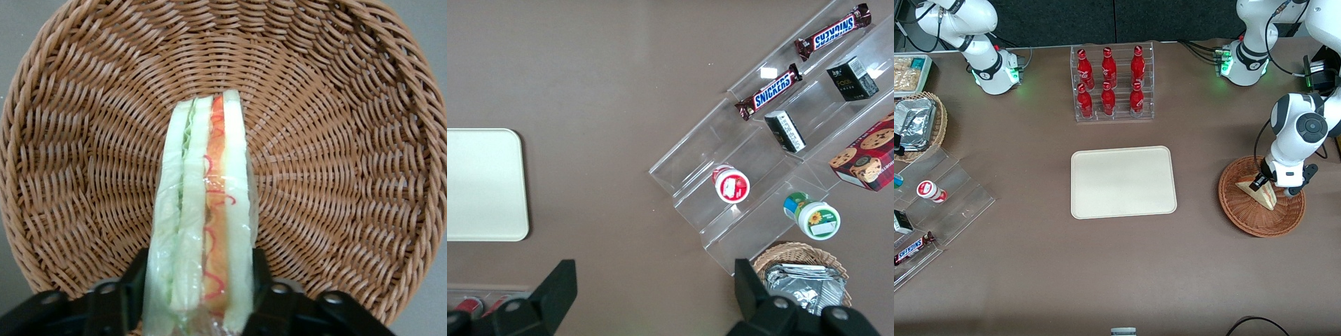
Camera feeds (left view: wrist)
How do the sandwich at x=205, y=218 and the reddish-brown wicker basket at x=344, y=134 compare, which is closer to the camera? Use a full sentence.
Of the two, the sandwich at x=205, y=218 and the reddish-brown wicker basket at x=344, y=134, the one nearest the camera is the sandwich.
Checking: how far is the surface at x=118, y=279 from my camera right now, in mm? No need to be exact. Use a full sentence.
The surface at x=118, y=279 is at a depth of 127 mm.
Find the depth of the surface at x=312, y=269. [mm] No need to be exact. Use a full sentence.
From the viewpoint of this photo, the surface at x=312, y=269 is 235 mm away.
Estimate the distance from the camera to the surface at x=91, y=174. [mm] No need to be exact. Use a full sentence.
In this image, the depth of the surface at x=91, y=174 is roughly 232 mm.
What distance separates the surface at x=54, y=22 from the camera, in mm? No need to be exact. Use a full sentence.
The estimated depth of the surface at x=54, y=22 from the camera is 182 mm.
what depth is the surface at x=173, y=249 at
[mm] No need to be exact. Use a full sentence.
The surface at x=173, y=249 appears at a camera distance of 138 mm.
